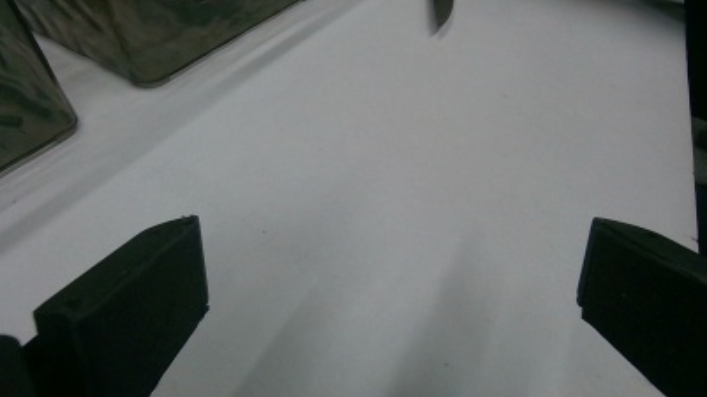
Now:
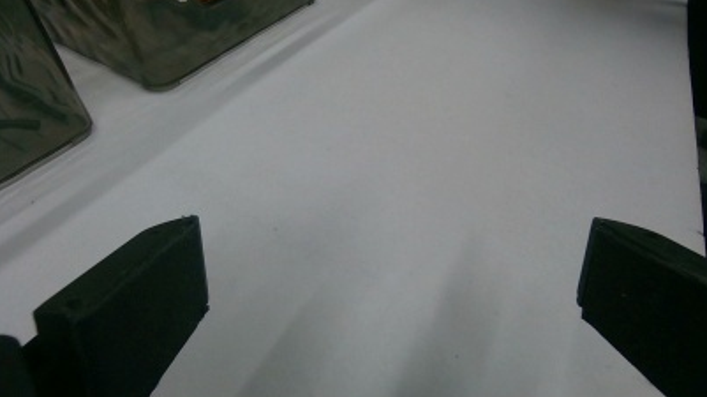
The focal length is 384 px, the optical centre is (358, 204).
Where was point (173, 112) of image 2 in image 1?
[162, 109]
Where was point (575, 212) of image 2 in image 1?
[572, 215]
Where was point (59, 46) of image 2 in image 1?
[43, 40]
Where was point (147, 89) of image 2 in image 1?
[135, 85]
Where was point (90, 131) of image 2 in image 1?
[76, 128]
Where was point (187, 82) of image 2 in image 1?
[177, 78]
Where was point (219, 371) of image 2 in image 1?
[205, 378]
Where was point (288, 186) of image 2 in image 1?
[279, 186]
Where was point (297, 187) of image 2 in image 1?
[288, 188]
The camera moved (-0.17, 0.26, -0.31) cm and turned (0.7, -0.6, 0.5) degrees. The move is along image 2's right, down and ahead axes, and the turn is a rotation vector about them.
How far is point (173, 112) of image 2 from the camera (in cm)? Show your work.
Match in image 1: (162, 109)
Lens distortion: small
Corrected for the turn = (162, 109) rotated by (-0.7, 0.6, -0.5) degrees = (167, 116)
Disparity in x = 167 − 173 = -6 px, too small to triangulate
Depth by eye ≈ 18.7 cm
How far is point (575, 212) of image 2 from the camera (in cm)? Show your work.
Match in image 1: (572, 215)
Lens distortion: small
Corrected for the turn = (572, 215) rotated by (-0.7, 0.6, -0.5) degrees = (577, 218)
Disparity in y = 218 − 212 = 6 px, too small to triangulate
Depth by eye ≈ 17.8 cm
